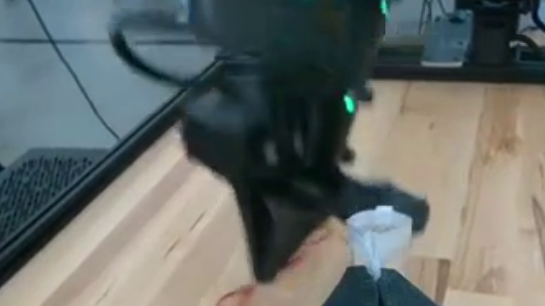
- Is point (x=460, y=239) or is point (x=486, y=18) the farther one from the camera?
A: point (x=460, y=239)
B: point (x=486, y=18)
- B
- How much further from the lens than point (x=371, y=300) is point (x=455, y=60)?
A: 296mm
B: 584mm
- B
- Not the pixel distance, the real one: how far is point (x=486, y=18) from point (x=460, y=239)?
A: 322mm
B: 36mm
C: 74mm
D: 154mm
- A
